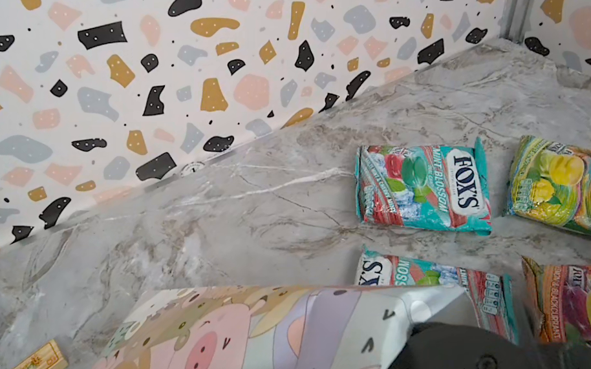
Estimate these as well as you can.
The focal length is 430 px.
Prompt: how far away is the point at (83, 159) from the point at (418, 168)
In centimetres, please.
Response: about 43.0 cm

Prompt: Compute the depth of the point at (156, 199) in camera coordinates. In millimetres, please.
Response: about 575 mm

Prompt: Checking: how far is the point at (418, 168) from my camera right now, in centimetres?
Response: about 52.8 cm

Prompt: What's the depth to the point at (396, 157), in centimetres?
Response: about 53.8 cm

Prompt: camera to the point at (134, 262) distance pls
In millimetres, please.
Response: about 500 mm

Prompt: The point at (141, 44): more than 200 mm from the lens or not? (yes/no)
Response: yes

